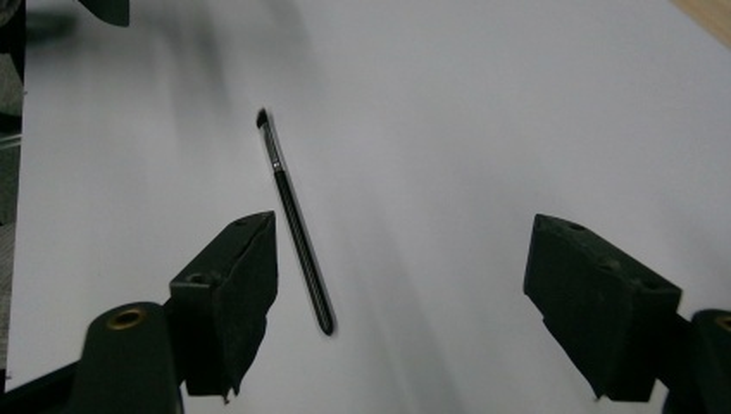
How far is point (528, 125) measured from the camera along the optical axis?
250mm

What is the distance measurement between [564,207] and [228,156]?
0.699 feet

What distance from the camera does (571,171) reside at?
0.763 feet

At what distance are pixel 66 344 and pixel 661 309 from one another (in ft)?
0.83

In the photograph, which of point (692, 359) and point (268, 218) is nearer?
point (692, 359)

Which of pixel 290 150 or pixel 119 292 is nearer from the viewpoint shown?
pixel 119 292

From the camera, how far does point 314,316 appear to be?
19.7 centimetres

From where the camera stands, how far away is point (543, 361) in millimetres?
183

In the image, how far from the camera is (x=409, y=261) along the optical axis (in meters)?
0.21

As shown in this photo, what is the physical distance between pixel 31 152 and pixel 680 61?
0.47 meters

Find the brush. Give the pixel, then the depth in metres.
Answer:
(295, 214), 0.224 metres

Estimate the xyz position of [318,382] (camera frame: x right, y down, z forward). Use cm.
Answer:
(-2.3, 8.6, 18.2)

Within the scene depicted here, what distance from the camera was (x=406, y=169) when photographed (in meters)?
0.24

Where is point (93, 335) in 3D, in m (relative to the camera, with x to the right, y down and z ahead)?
(-0.044, 0.021, 0.060)

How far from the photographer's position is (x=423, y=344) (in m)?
0.19

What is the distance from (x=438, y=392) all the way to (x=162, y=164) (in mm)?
216

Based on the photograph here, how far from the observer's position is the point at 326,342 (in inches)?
7.52

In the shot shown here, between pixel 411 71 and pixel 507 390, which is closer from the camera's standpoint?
pixel 507 390
